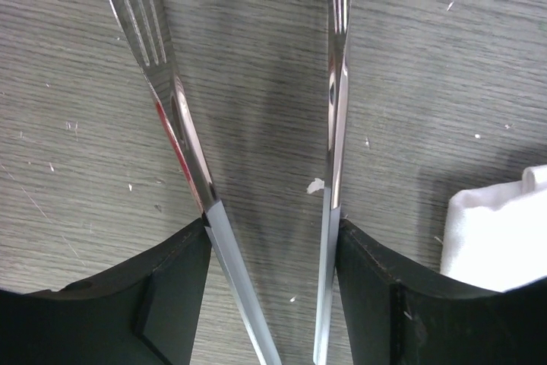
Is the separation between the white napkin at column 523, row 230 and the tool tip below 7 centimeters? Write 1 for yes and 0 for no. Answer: 0
